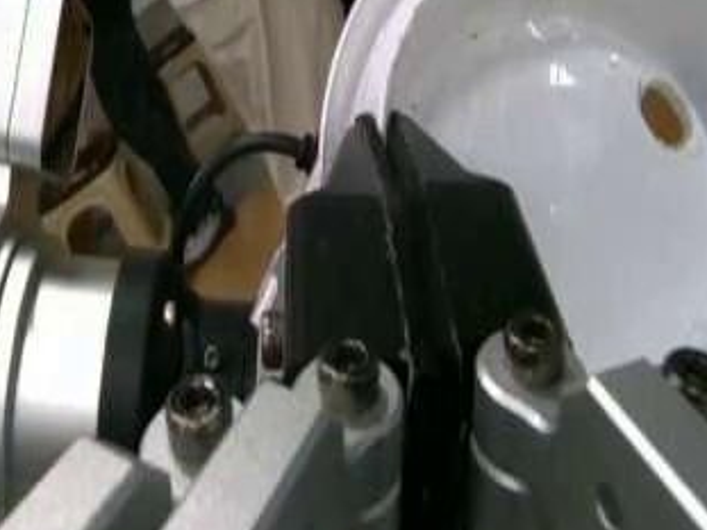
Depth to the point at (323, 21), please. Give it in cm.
Roughly 128 centimeters from the viewpoint.
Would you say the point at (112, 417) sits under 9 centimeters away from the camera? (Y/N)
N.
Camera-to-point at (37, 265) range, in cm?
Looks like 19 centimeters.
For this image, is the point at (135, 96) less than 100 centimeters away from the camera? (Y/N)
N.
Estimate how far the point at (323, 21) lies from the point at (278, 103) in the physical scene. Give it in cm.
Just about 14 centimeters.
